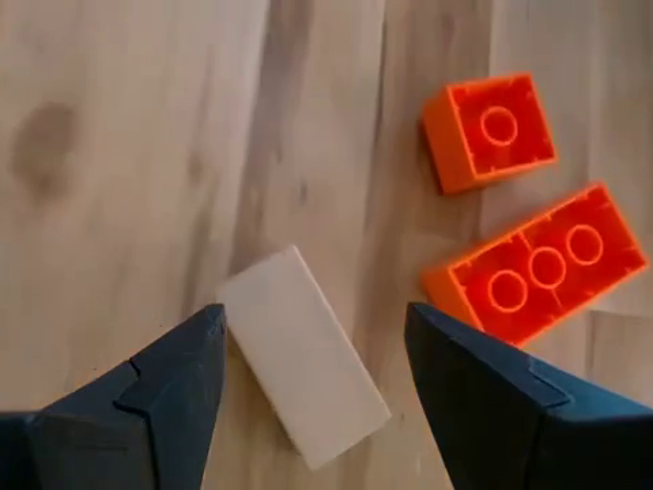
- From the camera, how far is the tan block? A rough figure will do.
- 13 cm from the camera.
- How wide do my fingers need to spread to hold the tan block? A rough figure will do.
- I'd say 3 cm.
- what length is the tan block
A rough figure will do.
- close to 6 cm
